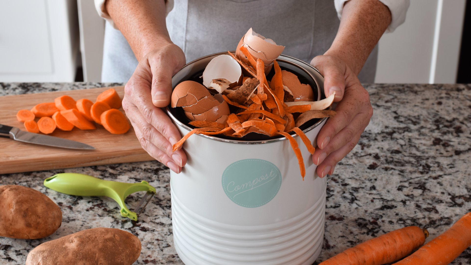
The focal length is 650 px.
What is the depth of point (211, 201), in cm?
61.7
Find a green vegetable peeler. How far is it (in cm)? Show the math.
Position in the image: (101, 190)
Edges: (44, 179), (150, 199)
Size in pixels = sqrt((150 - 44)**2 + (199 - 179)**2) = 108 px
Physical size ~ 13.0 cm
Depth = focal length * physical size / size in pixels = 650 * 13.0 / 108 = 78.2 cm
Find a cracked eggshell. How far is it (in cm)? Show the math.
Position in the image: (223, 72)
Edges: (203, 76), (241, 68)
Size in pixels = sqrt((241 - 203)**2 + (76 - 68)**2) = 39 px
Physical size ~ 3.8 cm
Depth = focal length * physical size / size in pixels = 650 * 3.8 / 39 = 63.3 cm
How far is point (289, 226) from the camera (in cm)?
63.9
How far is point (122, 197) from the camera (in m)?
0.772
